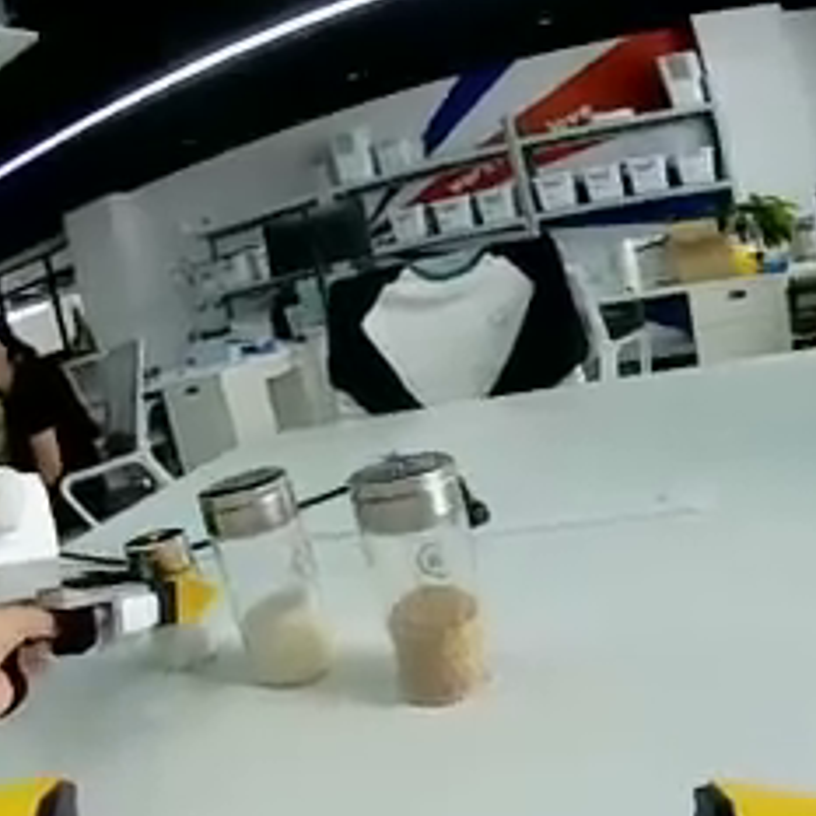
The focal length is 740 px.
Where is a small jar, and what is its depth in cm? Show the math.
Location: (264, 551)
Opposite edges: (229, 591), (313, 567)
Span in the image = √((313 − 229)² + (591 − 567)²) = 87 px
Actual span ≈ 5.0 cm
Distance from the camera = focal length × actual span ÷ span in the image = 740 × 5.0 ÷ 87 = 42.5 cm
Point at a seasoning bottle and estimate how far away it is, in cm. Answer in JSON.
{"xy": [162, 558], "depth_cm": 45.2}
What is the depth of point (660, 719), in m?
0.304
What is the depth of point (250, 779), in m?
0.333
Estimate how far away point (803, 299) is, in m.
2.491
